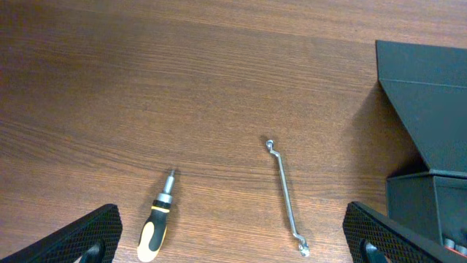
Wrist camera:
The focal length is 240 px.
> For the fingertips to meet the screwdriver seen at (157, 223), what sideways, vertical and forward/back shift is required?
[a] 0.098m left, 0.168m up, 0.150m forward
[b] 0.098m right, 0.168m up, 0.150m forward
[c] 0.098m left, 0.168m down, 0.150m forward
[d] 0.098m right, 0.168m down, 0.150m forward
c
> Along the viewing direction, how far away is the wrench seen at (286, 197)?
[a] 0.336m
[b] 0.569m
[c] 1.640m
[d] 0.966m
a
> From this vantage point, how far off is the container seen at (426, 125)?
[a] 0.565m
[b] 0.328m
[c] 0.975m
b
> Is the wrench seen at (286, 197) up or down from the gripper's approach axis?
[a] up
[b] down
b
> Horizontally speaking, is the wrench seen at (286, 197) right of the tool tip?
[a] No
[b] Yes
b
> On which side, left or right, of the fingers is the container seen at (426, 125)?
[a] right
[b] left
a
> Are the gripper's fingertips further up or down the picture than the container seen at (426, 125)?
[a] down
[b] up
a
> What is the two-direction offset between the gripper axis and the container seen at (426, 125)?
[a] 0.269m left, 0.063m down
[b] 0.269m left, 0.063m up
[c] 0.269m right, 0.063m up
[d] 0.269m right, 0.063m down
d
